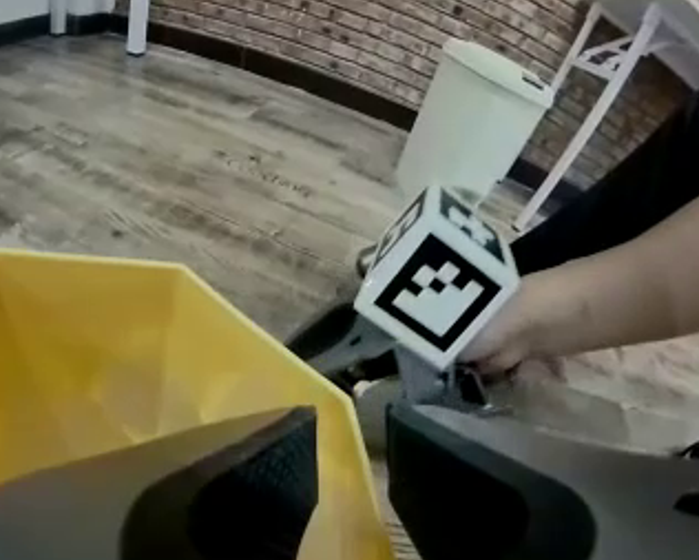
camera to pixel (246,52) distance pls approximately 114.4 cm
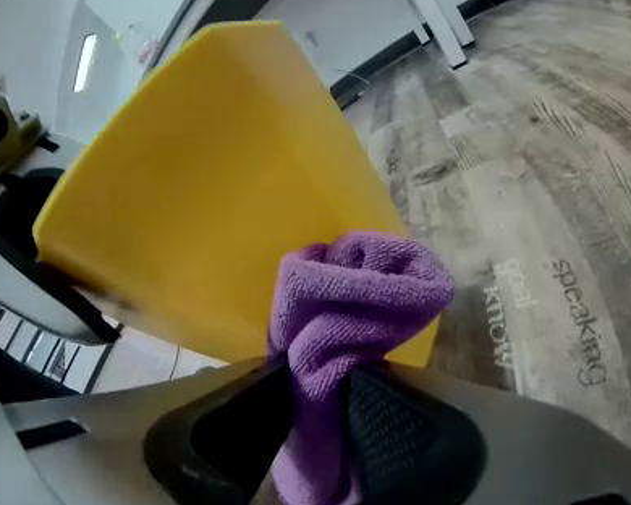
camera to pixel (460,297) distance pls approximately 24.4 cm
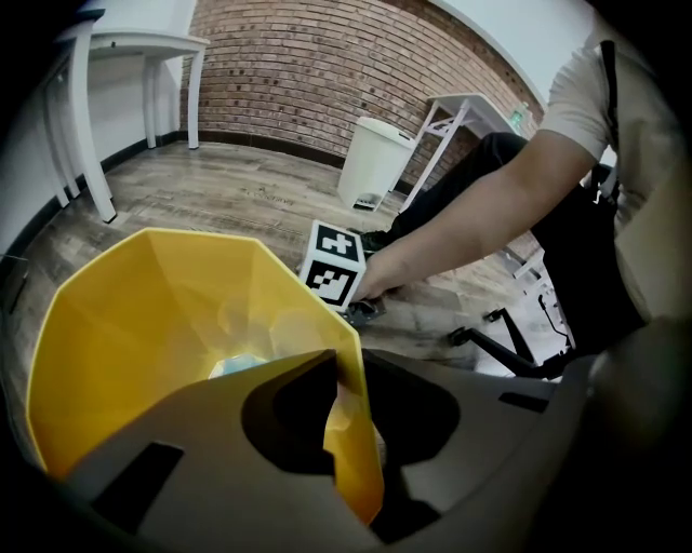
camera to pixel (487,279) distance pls approximately 89.5 cm
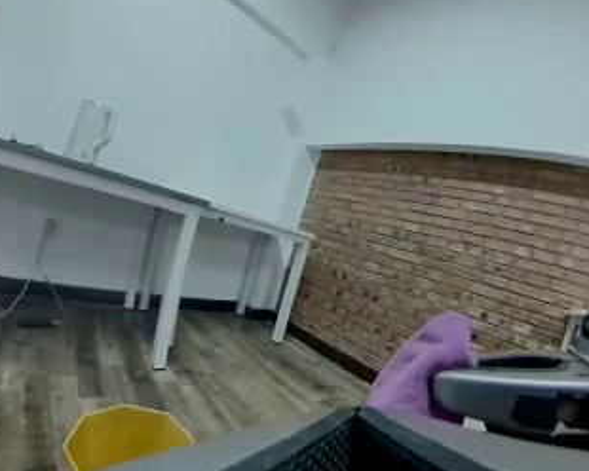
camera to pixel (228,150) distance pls approximately 194.6 cm
